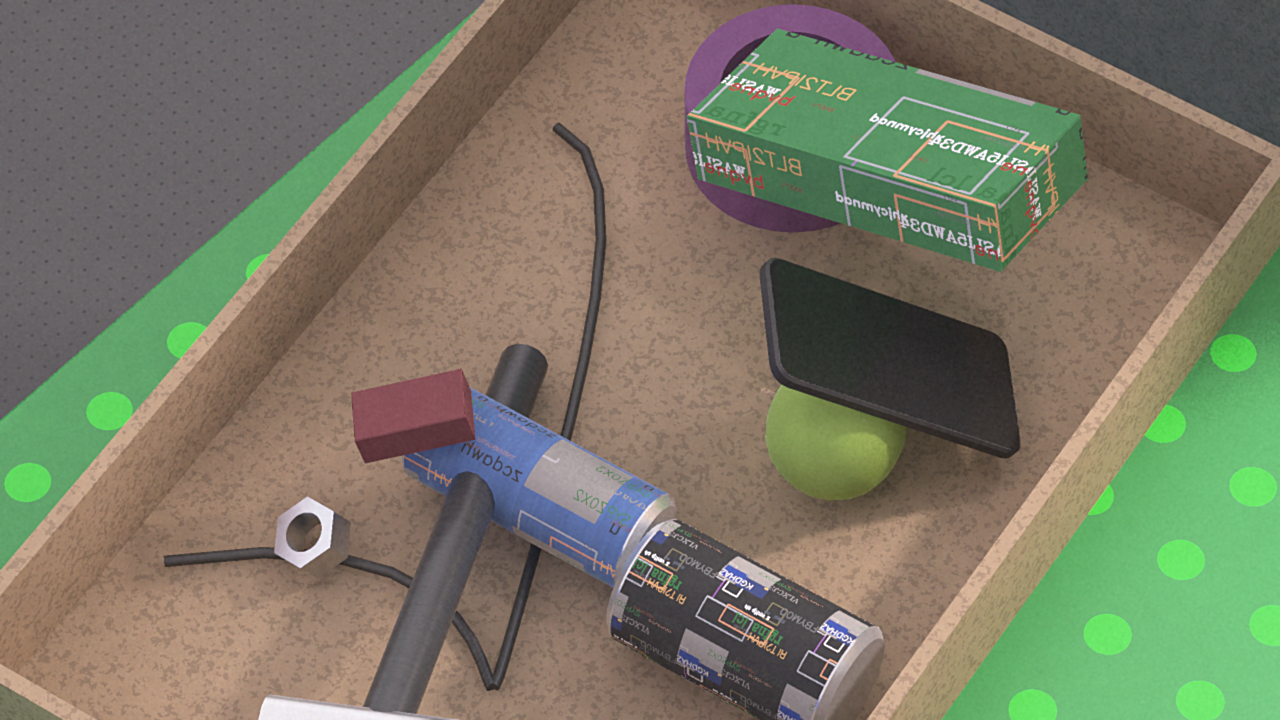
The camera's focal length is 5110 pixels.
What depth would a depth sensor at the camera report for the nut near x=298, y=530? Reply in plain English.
The depth is 2.52m.

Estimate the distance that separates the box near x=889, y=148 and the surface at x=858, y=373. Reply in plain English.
It's about 0.12m.

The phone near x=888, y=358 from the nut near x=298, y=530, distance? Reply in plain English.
About 0.30m, straight-line.

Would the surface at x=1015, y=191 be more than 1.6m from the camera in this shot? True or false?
True.

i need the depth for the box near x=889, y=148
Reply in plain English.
It's roughly 2.52m from the lens.

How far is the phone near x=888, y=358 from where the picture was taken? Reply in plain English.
Approximately 2.51m.

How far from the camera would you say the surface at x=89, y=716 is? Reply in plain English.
2.39m or so.

